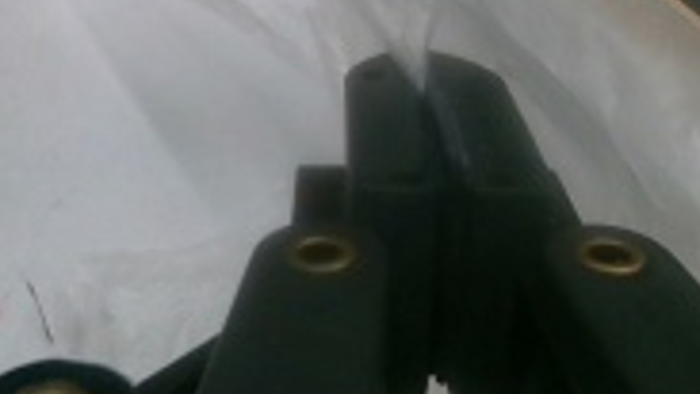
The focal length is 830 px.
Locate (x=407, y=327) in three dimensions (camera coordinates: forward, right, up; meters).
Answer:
(0.084, 0.006, -0.012)

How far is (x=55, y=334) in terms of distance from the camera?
250 mm

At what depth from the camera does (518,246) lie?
8.0 cm

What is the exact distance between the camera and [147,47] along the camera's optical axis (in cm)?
32.5

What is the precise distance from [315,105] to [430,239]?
24.9cm

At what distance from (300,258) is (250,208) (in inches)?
8.67

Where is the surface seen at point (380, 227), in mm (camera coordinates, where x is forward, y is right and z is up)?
(83, 3, -3)

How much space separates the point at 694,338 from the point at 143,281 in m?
0.22

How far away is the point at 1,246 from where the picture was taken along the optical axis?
261 millimetres

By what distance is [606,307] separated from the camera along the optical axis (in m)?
0.07

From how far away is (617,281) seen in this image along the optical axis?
70 mm

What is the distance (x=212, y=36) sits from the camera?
1.107ft

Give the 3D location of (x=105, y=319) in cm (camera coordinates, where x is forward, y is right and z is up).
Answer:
(25.6, -7.4, -3.6)

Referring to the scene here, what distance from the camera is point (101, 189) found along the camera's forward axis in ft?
0.93

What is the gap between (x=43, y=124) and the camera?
0.29 meters

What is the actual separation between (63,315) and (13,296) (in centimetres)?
1.6

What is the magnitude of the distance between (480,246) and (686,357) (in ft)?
0.08
